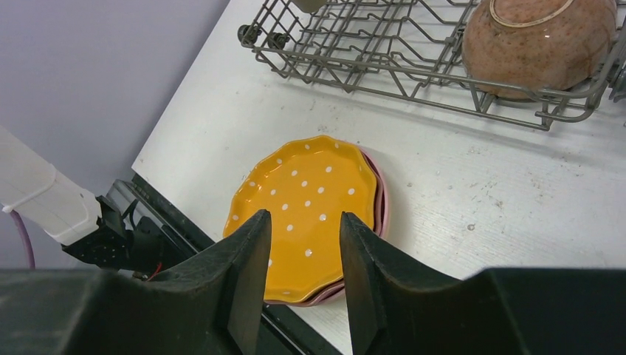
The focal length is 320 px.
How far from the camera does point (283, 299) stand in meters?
0.309

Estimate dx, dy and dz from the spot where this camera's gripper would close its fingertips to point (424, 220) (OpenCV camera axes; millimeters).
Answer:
(123, 28, 190)

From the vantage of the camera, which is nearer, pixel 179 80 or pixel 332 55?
pixel 332 55

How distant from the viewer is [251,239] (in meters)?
0.104

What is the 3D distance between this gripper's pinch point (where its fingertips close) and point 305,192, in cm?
23.0

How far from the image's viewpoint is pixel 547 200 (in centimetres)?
28.6

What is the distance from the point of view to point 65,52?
606 millimetres

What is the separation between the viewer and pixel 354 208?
0.335 m

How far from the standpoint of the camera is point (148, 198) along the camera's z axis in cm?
65.5

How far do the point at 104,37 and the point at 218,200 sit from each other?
43.2 centimetres

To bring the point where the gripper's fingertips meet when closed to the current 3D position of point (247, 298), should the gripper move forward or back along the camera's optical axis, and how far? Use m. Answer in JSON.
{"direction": "back", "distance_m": 0.058}

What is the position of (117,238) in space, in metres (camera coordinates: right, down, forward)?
(-0.282, 0.090, 0.464)

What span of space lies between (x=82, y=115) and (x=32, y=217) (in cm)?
34.6

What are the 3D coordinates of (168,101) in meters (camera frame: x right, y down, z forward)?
(-0.345, -0.183, 0.775)

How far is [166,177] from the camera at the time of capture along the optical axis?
646 mm

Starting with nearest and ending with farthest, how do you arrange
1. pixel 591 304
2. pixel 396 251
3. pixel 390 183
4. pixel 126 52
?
pixel 591 304 → pixel 396 251 → pixel 390 183 → pixel 126 52

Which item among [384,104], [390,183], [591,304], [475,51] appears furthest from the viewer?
[384,104]

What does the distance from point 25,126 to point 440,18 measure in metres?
0.744

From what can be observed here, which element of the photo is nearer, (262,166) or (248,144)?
(262,166)

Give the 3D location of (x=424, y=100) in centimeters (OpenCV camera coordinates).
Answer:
(13.6, -9.1, 38.1)

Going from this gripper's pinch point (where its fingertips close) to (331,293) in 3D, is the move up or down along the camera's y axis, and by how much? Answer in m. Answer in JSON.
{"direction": "down", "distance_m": 0.095}

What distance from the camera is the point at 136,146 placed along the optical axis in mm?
754

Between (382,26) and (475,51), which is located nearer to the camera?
(475,51)

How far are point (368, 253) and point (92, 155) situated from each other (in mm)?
783

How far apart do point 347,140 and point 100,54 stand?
56.2cm

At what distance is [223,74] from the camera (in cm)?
66.9

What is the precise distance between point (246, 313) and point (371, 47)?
45.6 cm
